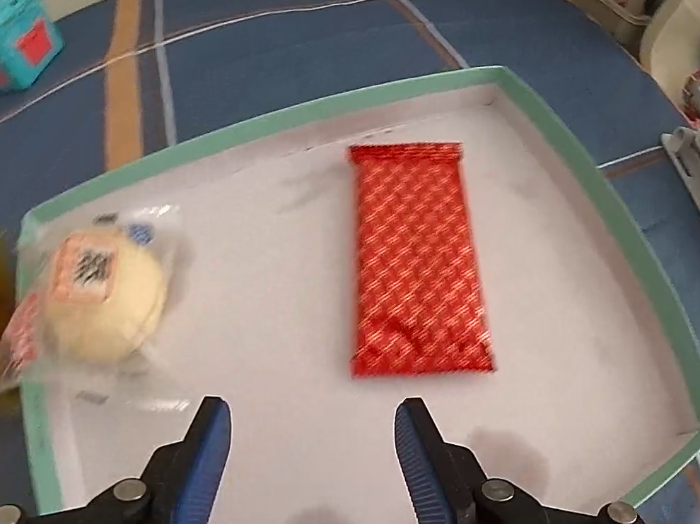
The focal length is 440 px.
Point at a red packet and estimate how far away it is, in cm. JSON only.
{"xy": [420, 287], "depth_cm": 18.4}
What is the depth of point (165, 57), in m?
0.286
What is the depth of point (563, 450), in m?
0.159
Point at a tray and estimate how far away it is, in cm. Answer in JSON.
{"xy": [597, 405], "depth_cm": 16.4}
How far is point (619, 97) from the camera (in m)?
0.247
